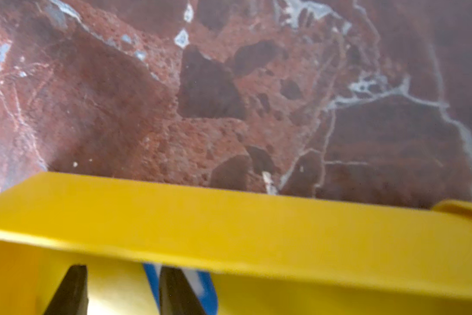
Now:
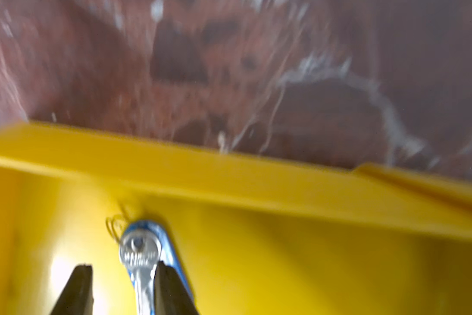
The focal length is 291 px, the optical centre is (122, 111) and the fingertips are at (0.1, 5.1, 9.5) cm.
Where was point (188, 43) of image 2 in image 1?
[219, 73]
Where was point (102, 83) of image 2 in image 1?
[126, 124]
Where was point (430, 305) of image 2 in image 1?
out of view
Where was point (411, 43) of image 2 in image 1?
out of view
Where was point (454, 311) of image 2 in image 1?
out of view
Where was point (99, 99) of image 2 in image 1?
[124, 141]
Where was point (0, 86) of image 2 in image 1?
[16, 133]
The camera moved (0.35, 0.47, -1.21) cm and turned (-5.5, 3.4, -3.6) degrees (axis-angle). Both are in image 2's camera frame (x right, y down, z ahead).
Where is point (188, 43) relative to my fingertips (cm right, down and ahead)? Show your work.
Match in image 1: (219, 73)
Lens distortion: small
Corrected for the turn = (219, 73) rotated by (5.5, -3.4, 3.6) degrees = (205, 51)
Shift in x = 205 - 188 = 17 px
Pixels from centre = 205 - 122 = 83 px
Depth = (focal length · move right - pixels from centre · move ahead) / shift = (291 · 0.35 - 83 · (-1.21)) / 17 = (101.85 - (-100.43)) / 17 = 202.28 / 17 = 11.9 cm
Right of the camera ≈ 2.7 cm
Down from the camera ≈ -2.6 cm
From the fingertips = (right, down, depth) - fingertips = (2.7, -2.6, 11.9) - (0.1, 5.1, 9.5) = (2.6, -7.7, 2.4) cm
Would the fingertips close on that exact spot? no
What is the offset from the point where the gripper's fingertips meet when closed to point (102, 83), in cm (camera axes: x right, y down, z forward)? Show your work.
Match in image 1: (126, 124)
Lens distortion: small, but non-square pixels can throw off triangulation
Depth ≈ 12.6 cm
Right of the camera = (x - centre x) · depth / focal length = (102 - 122) · 12.6 / 291 = -0.9 cm
Down from the camera = (y - centre y) · depth / focal length = (83 - 111) · 12.6 / 291 = -1.2 cm
From the fingertips = (right, down, depth) - fingertips = (-0.9, -1.2, 12.6) - (0.1, 5.1, 9.5) = (-1.0, -6.3, 3.1) cm
Would the fingertips close on that exact spot? no
